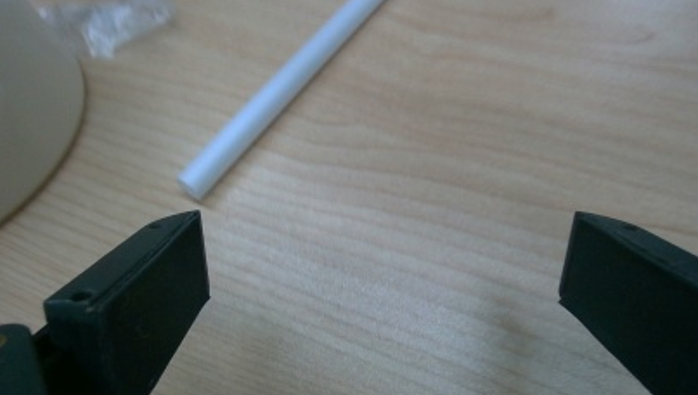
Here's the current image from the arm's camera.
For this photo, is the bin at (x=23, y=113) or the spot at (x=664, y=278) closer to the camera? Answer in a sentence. Of the bin at (x=23, y=113) and the spot at (x=664, y=278), the camera is closer to the spot at (x=664, y=278).
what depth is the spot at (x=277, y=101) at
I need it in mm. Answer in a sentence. The estimated depth of the spot at (x=277, y=101) from the camera is 150mm.
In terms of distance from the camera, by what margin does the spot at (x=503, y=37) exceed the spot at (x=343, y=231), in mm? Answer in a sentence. The depth gap between the spot at (x=343, y=231) and the farther spot at (x=503, y=37) is 37mm.
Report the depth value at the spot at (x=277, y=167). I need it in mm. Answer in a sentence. The depth of the spot at (x=277, y=167) is 142mm.
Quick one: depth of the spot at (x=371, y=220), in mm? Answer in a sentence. Judging by eye, the spot at (x=371, y=220) is 131mm from the camera.
